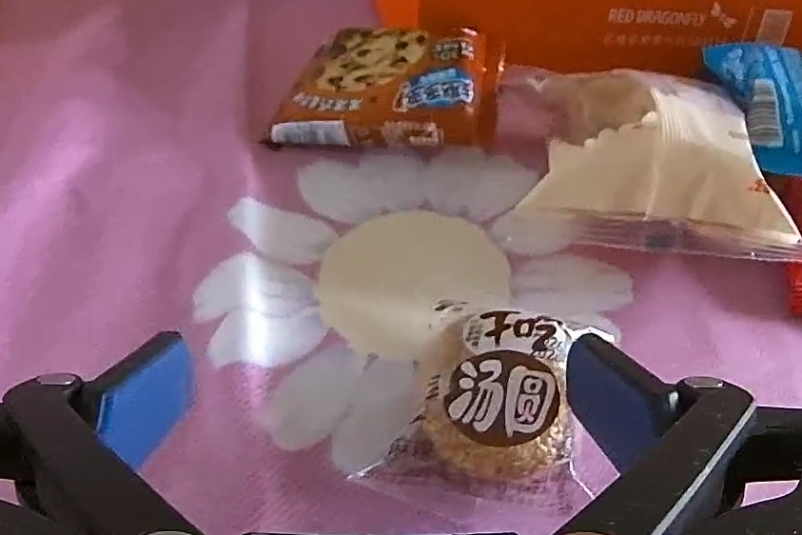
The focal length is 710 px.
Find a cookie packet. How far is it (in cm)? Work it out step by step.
Position in the image: (378, 85)
Opposite edges: (293, 87), (498, 87)
Size in pixels = 498 − 293 = 205 px
True size ≈ 7.8 cm
Distance = focal length × true size ÷ size in pixels = 710 × 7.8 ÷ 205 = 27.0 cm
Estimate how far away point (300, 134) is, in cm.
26.1
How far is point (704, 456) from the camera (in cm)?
7.6
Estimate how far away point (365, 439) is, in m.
0.170
